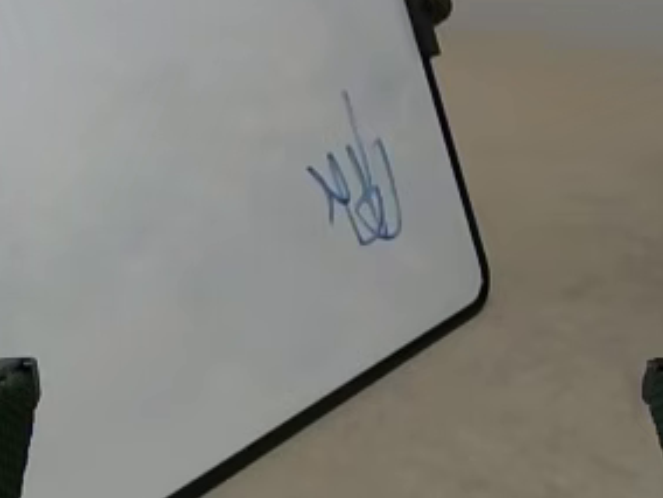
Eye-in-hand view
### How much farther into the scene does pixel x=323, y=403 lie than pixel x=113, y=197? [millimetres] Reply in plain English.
The extra depth of pixel x=323, y=403 over pixel x=113, y=197 is 40mm.

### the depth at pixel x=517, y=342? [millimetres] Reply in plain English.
Measured from the camera, pixel x=517, y=342 is 302mm away.

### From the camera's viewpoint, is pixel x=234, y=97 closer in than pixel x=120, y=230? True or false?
false

